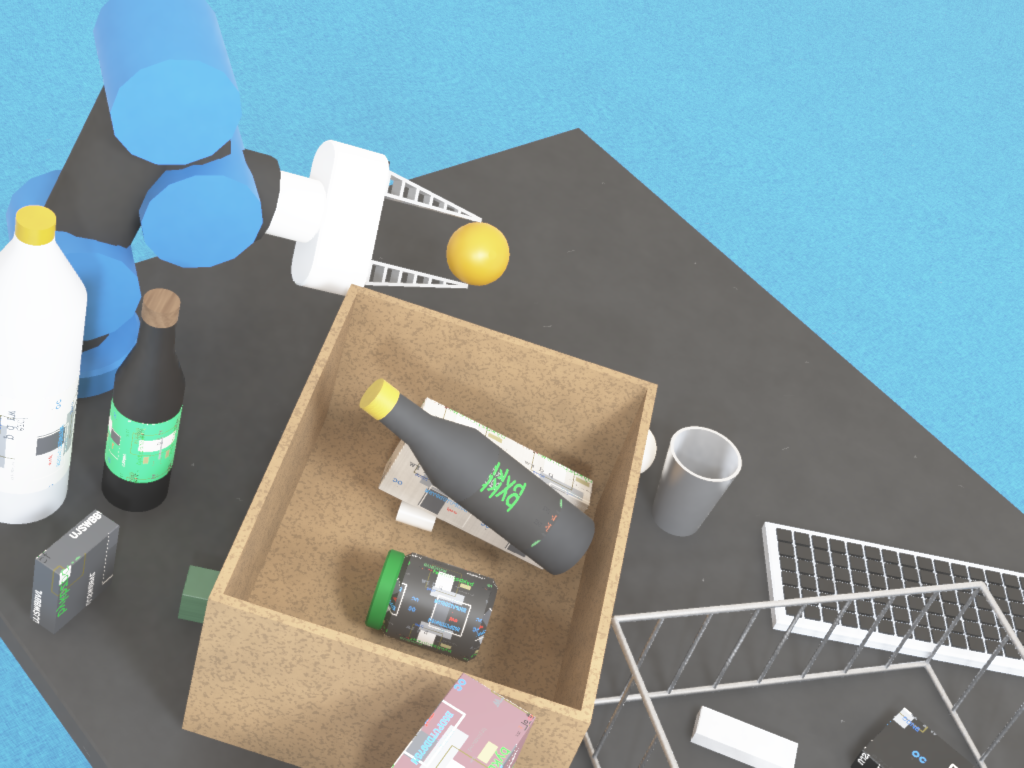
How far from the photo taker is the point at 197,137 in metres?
1.395

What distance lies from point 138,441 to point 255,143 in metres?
1.948

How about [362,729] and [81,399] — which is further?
[81,399]

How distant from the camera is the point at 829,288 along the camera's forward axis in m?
3.422

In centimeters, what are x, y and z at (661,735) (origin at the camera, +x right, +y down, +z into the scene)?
(11.7, 27.6, 128.5)

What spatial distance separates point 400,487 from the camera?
59.55 inches

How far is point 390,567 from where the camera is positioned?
55.45 inches

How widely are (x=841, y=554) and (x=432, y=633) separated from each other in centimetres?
47.0

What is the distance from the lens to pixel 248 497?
1.526 meters

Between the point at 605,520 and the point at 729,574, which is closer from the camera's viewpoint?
the point at 605,520

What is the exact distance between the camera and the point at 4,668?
89.47 inches

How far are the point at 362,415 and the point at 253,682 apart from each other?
1.303 feet

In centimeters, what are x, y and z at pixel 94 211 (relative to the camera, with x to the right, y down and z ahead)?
(-36.9, -15.2, 144.6)

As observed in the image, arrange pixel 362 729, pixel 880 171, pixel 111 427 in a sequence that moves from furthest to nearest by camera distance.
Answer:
1. pixel 880 171
2. pixel 111 427
3. pixel 362 729

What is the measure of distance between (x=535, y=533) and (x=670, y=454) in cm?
24.2

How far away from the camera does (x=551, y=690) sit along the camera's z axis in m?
1.450

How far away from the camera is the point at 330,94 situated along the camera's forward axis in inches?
136.63
